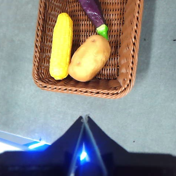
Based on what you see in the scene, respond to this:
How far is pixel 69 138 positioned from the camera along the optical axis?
9.0 centimetres

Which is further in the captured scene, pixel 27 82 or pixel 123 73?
pixel 27 82

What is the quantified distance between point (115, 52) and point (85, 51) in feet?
0.248

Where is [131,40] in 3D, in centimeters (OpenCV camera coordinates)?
(7.0, -7.7, 27.0)

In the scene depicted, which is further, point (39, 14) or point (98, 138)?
point (39, 14)

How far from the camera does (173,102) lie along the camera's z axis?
1.016 feet

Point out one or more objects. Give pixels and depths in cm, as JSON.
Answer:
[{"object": "eggplant", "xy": [92, 15], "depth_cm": 31.0}, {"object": "basket", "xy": [124, 55], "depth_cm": 29.7}, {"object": "potato", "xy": [89, 58], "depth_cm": 28.4}]

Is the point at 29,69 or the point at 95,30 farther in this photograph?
the point at 29,69

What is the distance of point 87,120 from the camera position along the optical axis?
0.116m

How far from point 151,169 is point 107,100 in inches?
11.49

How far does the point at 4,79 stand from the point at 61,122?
18.6cm

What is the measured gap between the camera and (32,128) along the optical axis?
392 mm

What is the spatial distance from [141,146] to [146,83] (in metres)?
0.123

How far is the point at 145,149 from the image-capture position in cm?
32.1

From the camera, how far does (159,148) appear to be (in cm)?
31.5

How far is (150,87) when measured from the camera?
0.321 metres

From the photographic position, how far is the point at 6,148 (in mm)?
411

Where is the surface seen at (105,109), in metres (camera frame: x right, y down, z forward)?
(0.036, 0.046, 0.345)
